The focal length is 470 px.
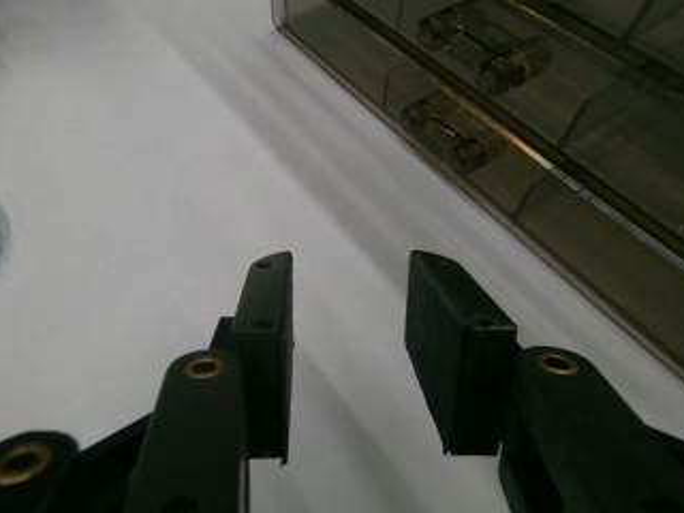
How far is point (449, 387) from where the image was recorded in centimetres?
7.6

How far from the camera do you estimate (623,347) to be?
15.0 centimetres

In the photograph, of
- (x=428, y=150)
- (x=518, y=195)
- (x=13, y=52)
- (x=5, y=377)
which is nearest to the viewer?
(x=5, y=377)

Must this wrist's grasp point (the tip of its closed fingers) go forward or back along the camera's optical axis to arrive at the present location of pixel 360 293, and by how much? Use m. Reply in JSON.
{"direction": "forward", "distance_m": 0.043}

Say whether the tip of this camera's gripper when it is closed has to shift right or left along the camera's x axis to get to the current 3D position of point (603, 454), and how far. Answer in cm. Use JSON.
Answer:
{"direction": "right", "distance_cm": 2.7}

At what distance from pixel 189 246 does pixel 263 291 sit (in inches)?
3.50

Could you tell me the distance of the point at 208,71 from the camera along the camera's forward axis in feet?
0.704

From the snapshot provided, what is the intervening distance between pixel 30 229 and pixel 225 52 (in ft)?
0.404

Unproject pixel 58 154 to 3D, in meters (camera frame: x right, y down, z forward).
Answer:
(-0.115, -0.041, 0.180)

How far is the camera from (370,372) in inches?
5.56

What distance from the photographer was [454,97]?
15.9cm

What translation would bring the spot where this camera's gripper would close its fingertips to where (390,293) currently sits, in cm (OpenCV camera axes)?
(1.4, 0.6, 4.3)

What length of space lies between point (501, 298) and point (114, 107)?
0.177 metres

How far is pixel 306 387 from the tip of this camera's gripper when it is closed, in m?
0.042

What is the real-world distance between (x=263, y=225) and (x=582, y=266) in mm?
107

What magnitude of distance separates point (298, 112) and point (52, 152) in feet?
0.337

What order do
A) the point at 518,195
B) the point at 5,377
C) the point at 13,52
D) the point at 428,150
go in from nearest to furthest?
the point at 5,377, the point at 518,195, the point at 428,150, the point at 13,52

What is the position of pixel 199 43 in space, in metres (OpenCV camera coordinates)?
(-0.071, -0.107, 0.228)

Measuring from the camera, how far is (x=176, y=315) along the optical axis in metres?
0.147

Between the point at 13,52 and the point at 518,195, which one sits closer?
the point at 518,195

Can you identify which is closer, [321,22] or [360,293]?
[360,293]

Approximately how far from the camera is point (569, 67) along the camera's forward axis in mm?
125

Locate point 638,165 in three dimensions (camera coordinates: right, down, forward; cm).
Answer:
(7.6, -2.3, 12.4)

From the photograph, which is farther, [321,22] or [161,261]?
[321,22]

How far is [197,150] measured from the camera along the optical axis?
18.6cm

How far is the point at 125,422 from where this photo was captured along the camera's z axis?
5.07 inches

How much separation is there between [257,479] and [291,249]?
75 millimetres
